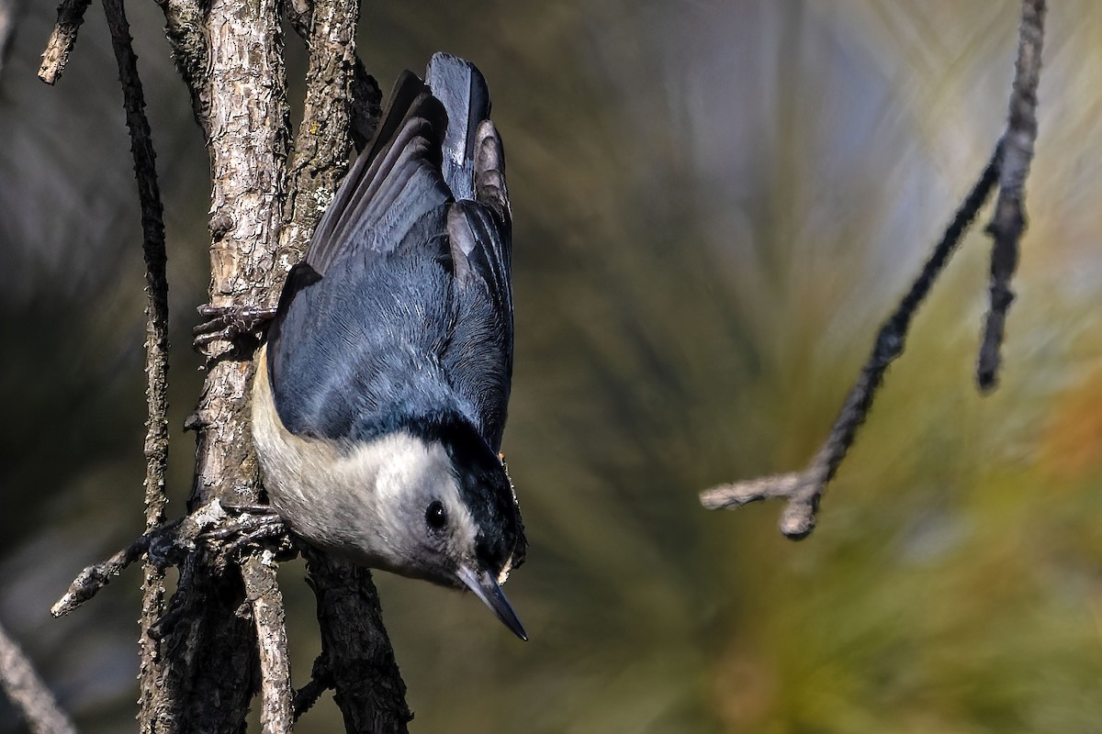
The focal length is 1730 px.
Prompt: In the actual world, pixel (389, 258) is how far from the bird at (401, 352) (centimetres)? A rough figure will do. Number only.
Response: 3

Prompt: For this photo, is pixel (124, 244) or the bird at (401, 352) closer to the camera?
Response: bird at (401, 352)

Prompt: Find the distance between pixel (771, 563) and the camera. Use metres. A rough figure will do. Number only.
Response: 0.38

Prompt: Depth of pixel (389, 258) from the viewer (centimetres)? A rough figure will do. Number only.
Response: 38

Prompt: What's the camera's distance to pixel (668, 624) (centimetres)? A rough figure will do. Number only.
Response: 38

